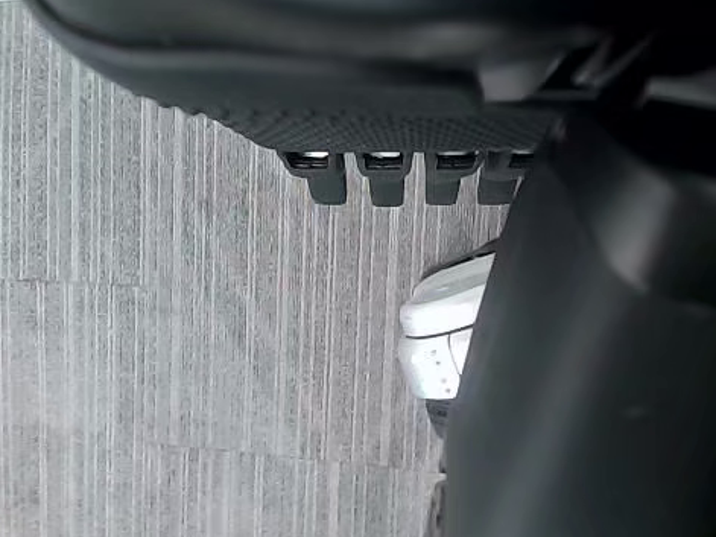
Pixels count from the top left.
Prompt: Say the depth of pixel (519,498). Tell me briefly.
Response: The depth is 62 millimetres.

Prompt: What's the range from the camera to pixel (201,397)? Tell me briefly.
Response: It's about 676 millimetres away.

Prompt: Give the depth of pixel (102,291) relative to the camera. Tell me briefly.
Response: Roughly 699 millimetres.

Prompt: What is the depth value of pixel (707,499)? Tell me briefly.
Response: The camera is 50 millimetres from pixel (707,499).

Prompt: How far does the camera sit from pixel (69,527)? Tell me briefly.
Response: Estimated at 722 millimetres.

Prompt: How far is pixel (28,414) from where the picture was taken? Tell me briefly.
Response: 728 millimetres or so.

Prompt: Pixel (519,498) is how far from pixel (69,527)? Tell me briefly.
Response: roughly 887 millimetres

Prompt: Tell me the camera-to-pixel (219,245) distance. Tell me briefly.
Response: The camera is 666 millimetres from pixel (219,245).

